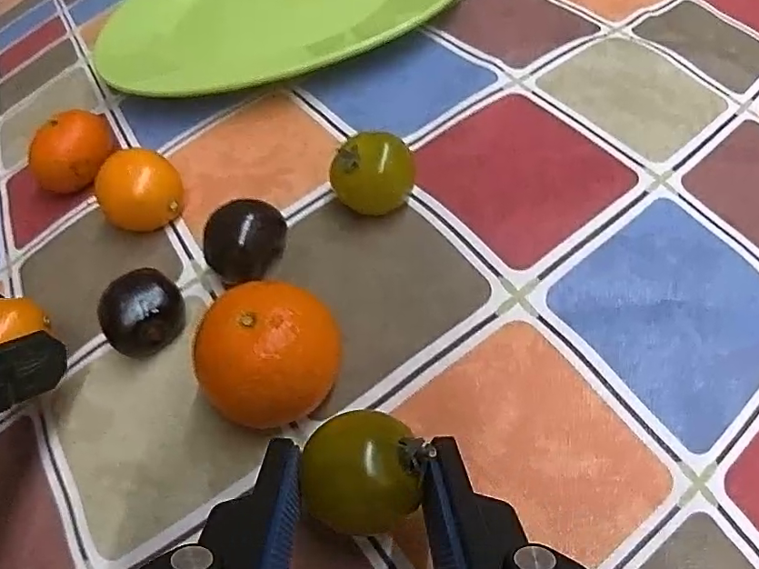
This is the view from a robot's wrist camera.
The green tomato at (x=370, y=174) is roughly 28 millimetres across.
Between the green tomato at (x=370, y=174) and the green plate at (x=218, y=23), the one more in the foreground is the green tomato.
